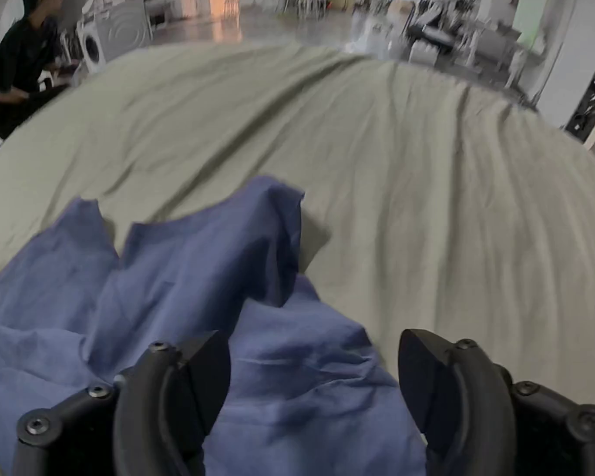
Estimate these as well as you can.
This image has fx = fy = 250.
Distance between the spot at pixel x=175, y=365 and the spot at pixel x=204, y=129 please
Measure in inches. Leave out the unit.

12.3

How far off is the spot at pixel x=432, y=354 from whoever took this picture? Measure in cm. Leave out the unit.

7.4

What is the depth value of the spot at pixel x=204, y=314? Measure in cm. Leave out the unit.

15.2

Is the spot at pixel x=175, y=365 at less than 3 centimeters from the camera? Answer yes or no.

no

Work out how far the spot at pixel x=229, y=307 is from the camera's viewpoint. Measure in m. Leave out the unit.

0.164

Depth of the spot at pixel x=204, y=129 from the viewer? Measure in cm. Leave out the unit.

30.2

